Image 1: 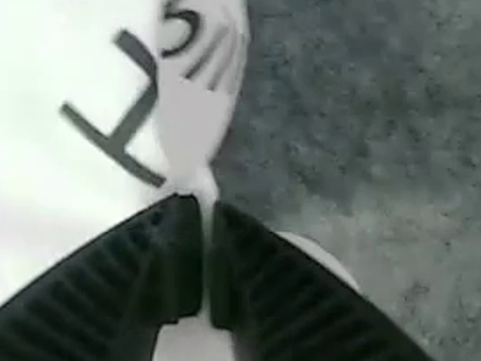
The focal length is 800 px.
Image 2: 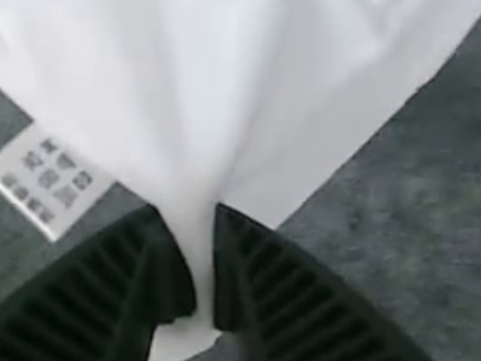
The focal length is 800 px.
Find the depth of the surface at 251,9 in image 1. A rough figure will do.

Roughly 20 centimeters

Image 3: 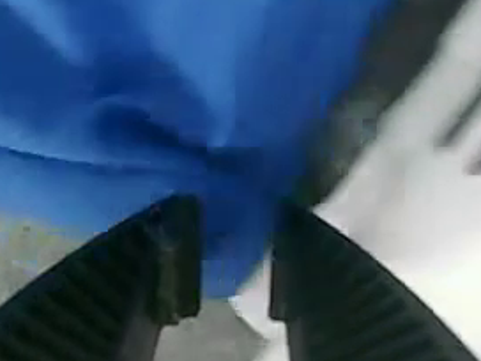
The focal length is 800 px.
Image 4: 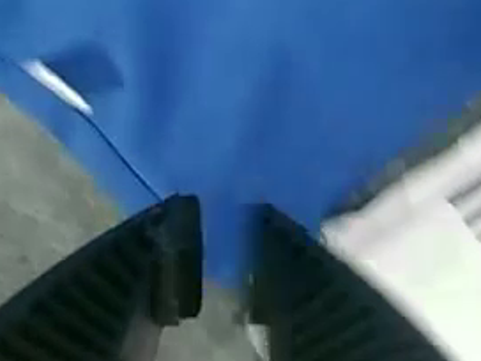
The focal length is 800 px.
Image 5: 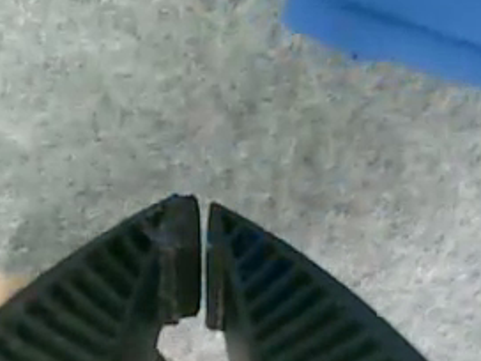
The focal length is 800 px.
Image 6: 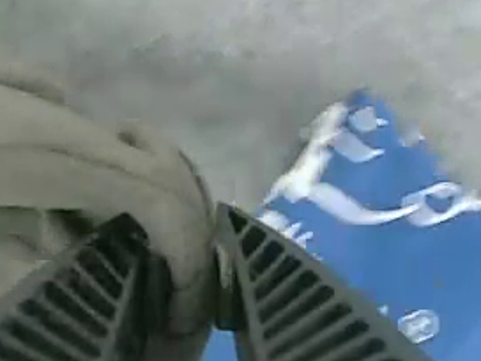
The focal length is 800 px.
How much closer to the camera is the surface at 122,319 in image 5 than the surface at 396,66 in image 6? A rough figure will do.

27 centimeters

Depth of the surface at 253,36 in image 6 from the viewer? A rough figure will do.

Roughly 35 centimeters

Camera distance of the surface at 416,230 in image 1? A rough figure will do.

Roughly 23 centimeters

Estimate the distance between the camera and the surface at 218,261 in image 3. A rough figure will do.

Roughly 14 centimeters

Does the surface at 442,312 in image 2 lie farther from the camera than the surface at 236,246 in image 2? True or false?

True

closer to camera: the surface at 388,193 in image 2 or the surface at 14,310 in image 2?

The surface at 14,310 in image 2

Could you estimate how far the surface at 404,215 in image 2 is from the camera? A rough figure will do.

Roughly 20 centimeters

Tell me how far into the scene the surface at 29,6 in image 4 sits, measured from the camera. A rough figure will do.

Roughly 20 centimeters

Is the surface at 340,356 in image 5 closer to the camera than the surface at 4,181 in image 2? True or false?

True

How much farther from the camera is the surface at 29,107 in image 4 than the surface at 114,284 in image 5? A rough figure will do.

10 centimeters

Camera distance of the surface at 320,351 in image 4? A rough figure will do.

Roughly 10 centimeters

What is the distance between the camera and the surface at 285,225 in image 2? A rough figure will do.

Roughly 20 centimeters

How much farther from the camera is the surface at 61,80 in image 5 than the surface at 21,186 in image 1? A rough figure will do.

6 centimeters

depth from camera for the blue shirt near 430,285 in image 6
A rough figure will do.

Roughly 34 centimeters

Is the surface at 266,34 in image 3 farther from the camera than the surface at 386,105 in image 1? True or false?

False

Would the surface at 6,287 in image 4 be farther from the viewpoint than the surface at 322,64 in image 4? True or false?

True

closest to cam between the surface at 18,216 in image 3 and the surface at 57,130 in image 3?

The surface at 57,130 in image 3

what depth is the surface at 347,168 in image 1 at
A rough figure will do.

Roughly 22 centimeters

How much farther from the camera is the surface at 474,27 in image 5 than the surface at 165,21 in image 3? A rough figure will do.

2 centimeters

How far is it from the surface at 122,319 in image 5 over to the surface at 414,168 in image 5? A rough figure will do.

Roughly 13 centimeters

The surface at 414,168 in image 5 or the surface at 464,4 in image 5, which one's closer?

The surface at 464,4 in image 5

